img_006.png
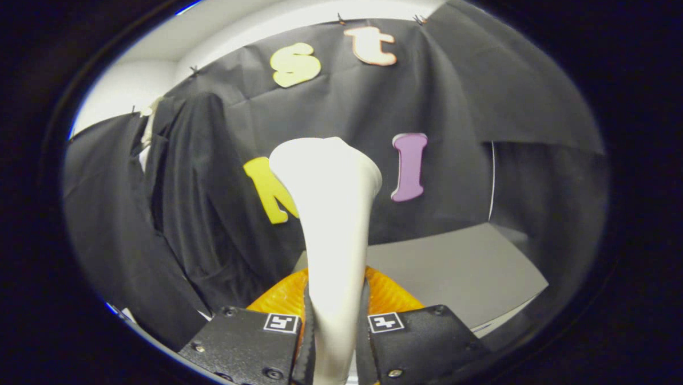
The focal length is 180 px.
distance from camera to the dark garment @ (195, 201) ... 0.247m
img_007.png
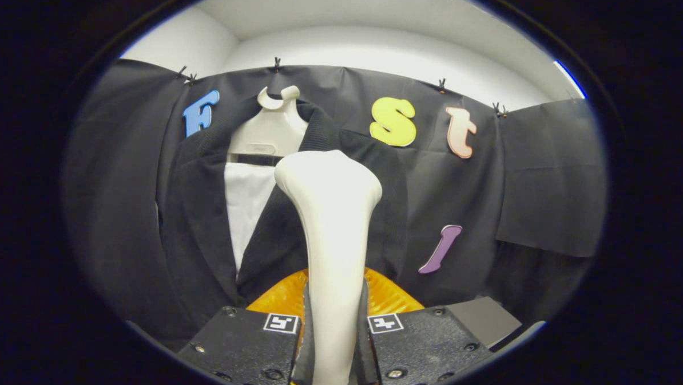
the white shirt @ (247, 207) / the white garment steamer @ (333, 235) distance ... 0.151m
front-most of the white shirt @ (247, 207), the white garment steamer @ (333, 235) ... The white garment steamer
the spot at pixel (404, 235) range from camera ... 0.233m
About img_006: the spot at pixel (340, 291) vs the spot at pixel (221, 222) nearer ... The spot at pixel (340, 291)
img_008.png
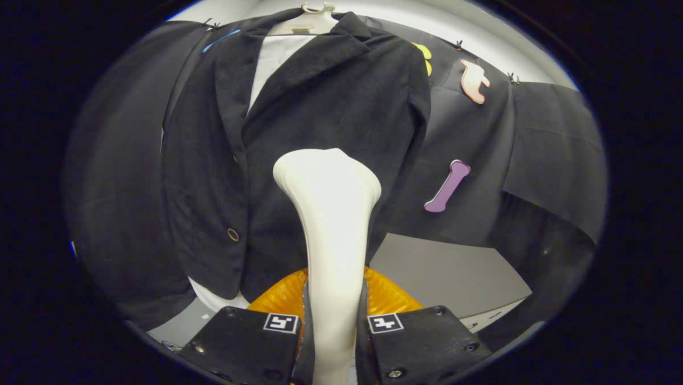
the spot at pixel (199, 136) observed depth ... 0.191m
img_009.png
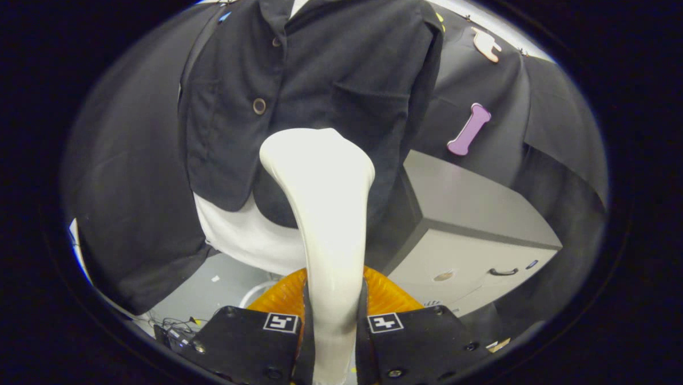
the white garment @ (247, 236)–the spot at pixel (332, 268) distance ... 0.255m
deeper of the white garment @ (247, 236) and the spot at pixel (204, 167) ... The white garment @ (247, 236)
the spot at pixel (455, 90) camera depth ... 0.540m
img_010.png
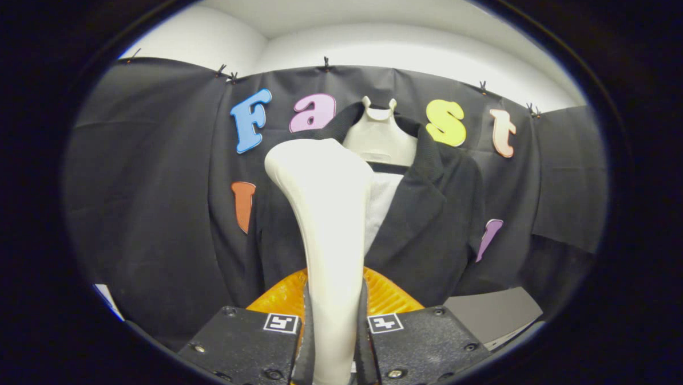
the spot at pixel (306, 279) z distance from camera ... 0.112m
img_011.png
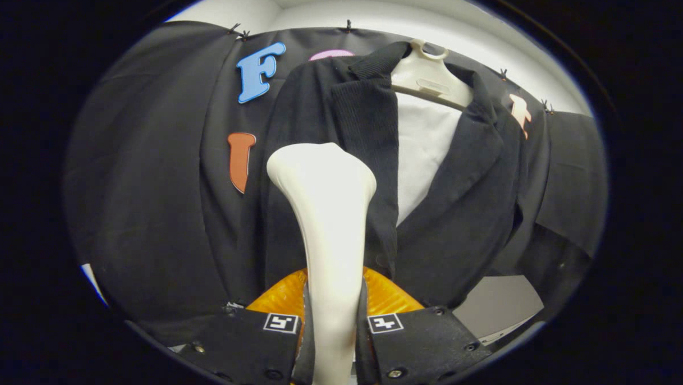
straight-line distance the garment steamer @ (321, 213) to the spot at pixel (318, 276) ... 0.049m
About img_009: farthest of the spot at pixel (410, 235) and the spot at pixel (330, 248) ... The spot at pixel (410, 235)
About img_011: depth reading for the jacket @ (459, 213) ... 0.186m
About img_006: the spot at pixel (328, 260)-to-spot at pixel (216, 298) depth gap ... 0.152m
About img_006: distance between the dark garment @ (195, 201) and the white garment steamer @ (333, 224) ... 0.282m
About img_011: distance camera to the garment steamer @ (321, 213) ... 0.121m
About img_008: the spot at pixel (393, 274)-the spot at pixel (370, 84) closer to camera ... The spot at pixel (370, 84)
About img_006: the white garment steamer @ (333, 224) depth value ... 0.114m
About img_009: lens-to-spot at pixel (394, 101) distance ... 0.193m
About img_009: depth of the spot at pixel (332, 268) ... 0.105m
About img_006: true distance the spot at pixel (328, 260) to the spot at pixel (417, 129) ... 0.700m
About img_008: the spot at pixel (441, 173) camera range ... 0.720m
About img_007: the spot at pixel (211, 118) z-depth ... 0.618m
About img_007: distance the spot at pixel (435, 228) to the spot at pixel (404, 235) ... 0.582m
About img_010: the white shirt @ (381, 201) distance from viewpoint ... 0.258m
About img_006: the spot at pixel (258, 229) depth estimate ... 0.357m
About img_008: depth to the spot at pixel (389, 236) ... 0.471m
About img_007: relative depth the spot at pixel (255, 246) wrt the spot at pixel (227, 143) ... -0.041m
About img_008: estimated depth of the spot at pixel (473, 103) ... 0.567m
